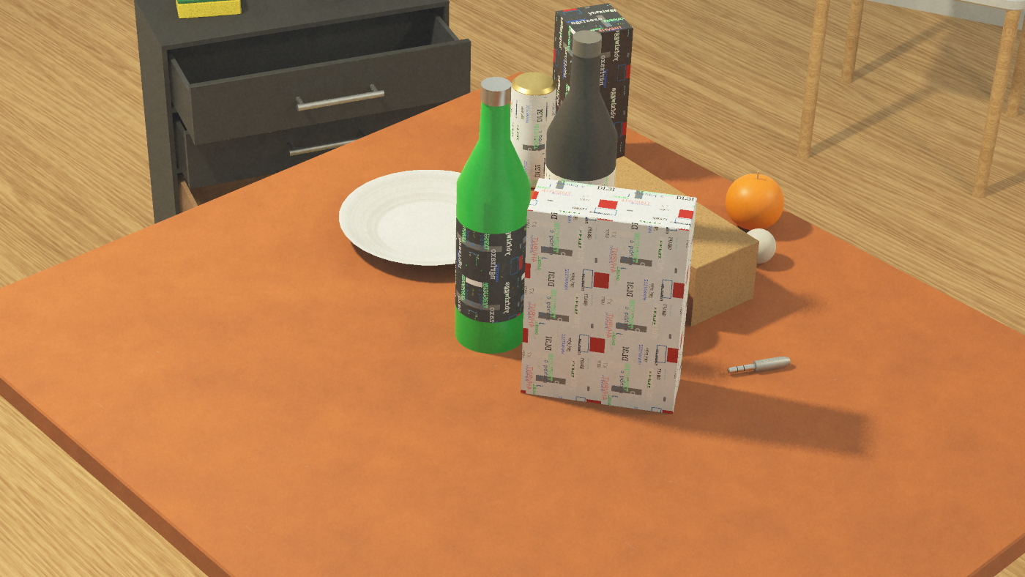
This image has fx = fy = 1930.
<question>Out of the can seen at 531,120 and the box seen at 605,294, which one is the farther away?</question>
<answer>the can</answer>
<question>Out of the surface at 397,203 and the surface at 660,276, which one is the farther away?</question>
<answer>the surface at 397,203</answer>
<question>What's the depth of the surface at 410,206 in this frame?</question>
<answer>~2.27 m</answer>
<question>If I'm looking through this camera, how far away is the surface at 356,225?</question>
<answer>~2.21 m</answer>
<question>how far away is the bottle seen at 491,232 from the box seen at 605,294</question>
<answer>~0.14 m</answer>
